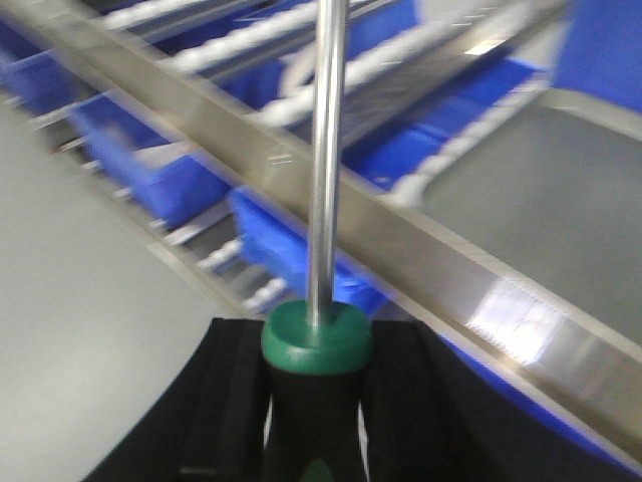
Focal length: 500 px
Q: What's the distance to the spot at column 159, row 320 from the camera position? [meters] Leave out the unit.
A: 1.292
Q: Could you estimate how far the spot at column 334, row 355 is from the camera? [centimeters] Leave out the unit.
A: 10.1
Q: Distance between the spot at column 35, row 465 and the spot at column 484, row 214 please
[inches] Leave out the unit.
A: 46.6
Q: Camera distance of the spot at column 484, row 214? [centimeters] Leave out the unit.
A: 39.9
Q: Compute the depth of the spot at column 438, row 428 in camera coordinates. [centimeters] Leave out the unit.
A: 8.7
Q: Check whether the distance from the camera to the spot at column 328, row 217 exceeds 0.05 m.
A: yep
